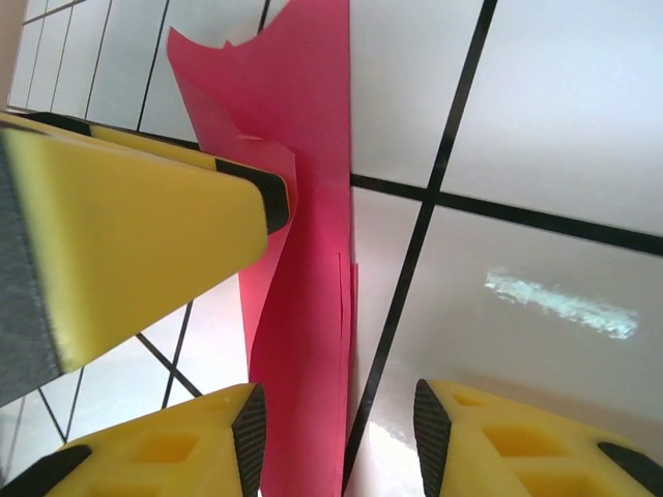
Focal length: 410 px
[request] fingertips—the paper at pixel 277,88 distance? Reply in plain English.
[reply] The fingertips are 11.8 centimetres from the paper at pixel 277,88.
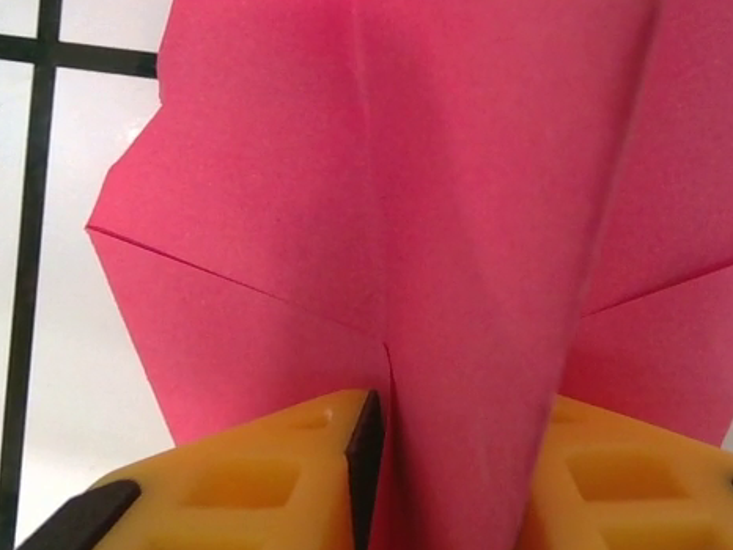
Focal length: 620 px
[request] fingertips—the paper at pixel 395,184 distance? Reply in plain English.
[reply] The fingertips are 3.7 centimetres from the paper at pixel 395,184.
